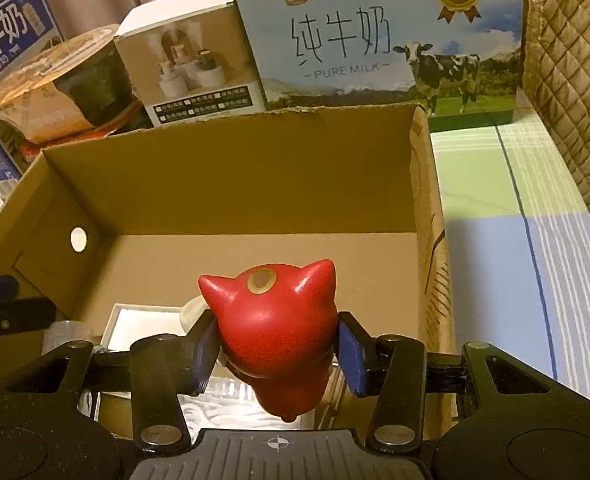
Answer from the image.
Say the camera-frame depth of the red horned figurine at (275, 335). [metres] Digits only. 0.116
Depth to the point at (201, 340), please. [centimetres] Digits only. 10.7
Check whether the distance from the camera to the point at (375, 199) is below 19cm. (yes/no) No.
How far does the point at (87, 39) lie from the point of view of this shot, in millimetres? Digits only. 370
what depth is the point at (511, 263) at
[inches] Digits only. 11.4
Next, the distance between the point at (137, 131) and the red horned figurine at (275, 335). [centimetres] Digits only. 23.0
